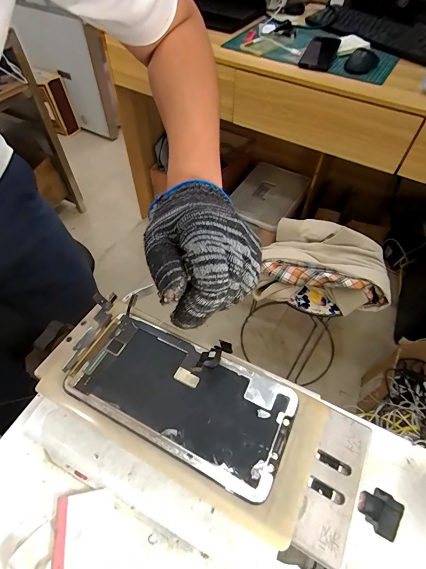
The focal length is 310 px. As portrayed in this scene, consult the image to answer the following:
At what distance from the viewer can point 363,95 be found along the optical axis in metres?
0.717

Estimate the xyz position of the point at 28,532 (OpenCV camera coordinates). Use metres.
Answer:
(-0.163, 0.219, 0.275)

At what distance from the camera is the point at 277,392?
0.643 feet

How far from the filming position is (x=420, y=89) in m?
0.710

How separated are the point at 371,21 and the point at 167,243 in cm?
120.2

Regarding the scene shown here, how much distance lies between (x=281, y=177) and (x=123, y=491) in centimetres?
140.7

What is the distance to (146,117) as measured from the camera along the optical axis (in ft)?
4.186

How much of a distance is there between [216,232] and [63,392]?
0.143 meters

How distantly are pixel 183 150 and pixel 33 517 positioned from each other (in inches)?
14.45

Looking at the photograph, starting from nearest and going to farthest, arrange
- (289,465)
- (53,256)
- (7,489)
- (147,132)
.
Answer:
(289,465) → (7,489) → (53,256) → (147,132)

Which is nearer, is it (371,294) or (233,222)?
(233,222)

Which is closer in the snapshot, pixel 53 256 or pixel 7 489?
pixel 7 489

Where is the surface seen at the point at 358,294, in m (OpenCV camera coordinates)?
(0.355, 0.024, 0.762)

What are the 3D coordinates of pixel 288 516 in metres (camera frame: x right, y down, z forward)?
(0.039, 0.119, 0.161)

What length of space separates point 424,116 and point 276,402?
0.779m

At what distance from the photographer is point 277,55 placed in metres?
0.852

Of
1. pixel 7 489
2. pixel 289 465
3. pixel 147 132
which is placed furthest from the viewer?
pixel 147 132

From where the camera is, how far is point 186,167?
0.991ft

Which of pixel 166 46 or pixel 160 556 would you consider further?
pixel 166 46

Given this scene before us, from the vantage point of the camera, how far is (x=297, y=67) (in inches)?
31.52

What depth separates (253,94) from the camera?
86.7 centimetres

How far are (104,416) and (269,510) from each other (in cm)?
10.5

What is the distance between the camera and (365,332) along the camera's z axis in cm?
122.8
